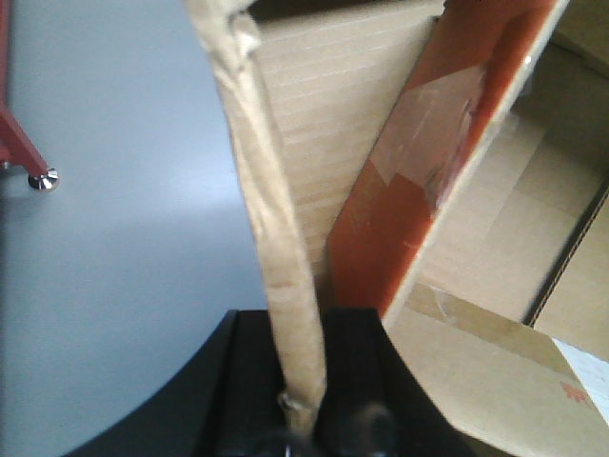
Q: Compute the depth of point (x=323, y=288) in camera coordinates. Answer in mm.
A: It's roughly 234 mm from the lens.
Q: Which one is more in the foreground, point (x=548, y=75) or point (x=321, y=208)?
A: Point (x=321, y=208), it seems.
Q: Which is farther out, point (x=356, y=362) or point (x=388, y=212)?
A: That would be point (x=388, y=212).
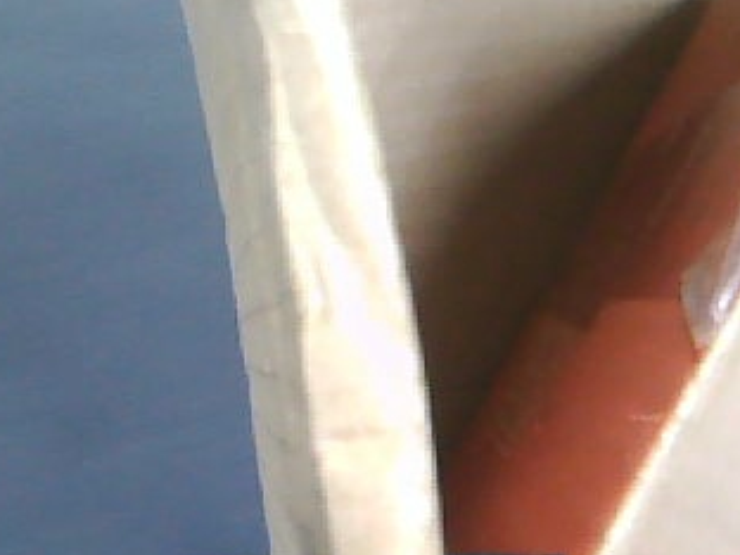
Q: Compute the depth of point (x=387, y=314) in camera coordinates. Answer in mm.
A: It's roughly 96 mm from the lens.
Q: Which one is more in the foreground, point (x=86, y=489) or point (x=622, y=347)?
A: Point (x=622, y=347), it seems.
Q: Which is farther out, point (x=34, y=143) or point (x=463, y=62)?
A: That would be point (x=34, y=143).
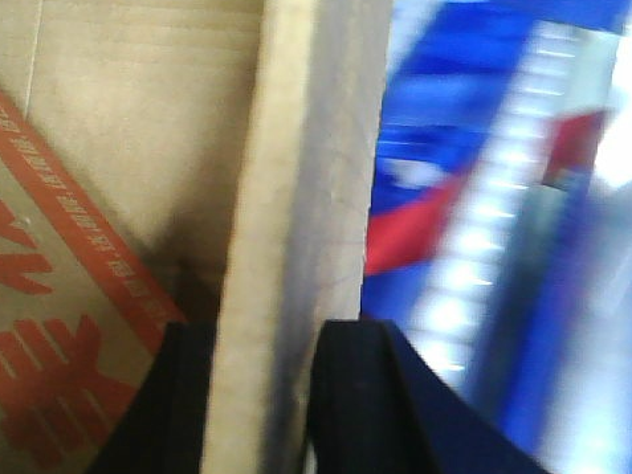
Q: Compute the depth of point (x=300, y=183) in camera coordinates. Answer in mm.
A: It's roughly 80 mm from the lens.
Q: Which one is more in the foreground, point (x=440, y=411) or point (x=73, y=32)?
A: Point (x=440, y=411), it seems.
Q: Which is farther out, point (x=391, y=399) or point (x=137, y=68)?
A: That would be point (x=137, y=68).
